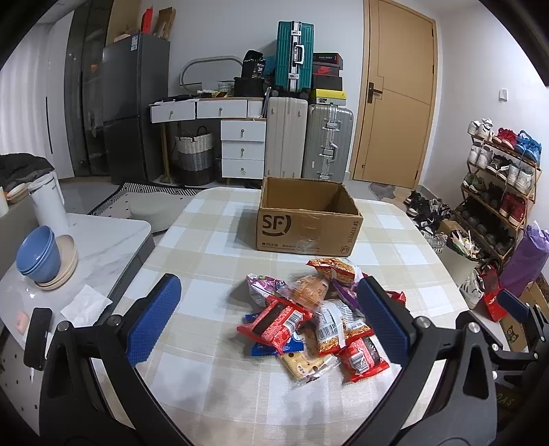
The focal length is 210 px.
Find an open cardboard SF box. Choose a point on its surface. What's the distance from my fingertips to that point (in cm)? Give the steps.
Where the fingertips would meet: at (268, 270), depth ~ 13.1 cm
Open cardboard SF box: at (307, 220), depth ~ 41.4 cm
Ahead = object depth - fingertip depth = 41.4 - 13.1 = 28.3 cm
Right of the fingertips ~ 7.8 cm
Down from the fingertips ~ -2.5 cm
Straight-line distance = sqrt(ahead**2 + right**2 + down**2) = sqrt(28.3**2 + 7.8**2 + (-2.5)**2) = 29.5 cm
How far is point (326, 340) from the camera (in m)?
0.242
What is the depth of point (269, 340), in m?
0.228
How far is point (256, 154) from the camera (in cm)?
180.1
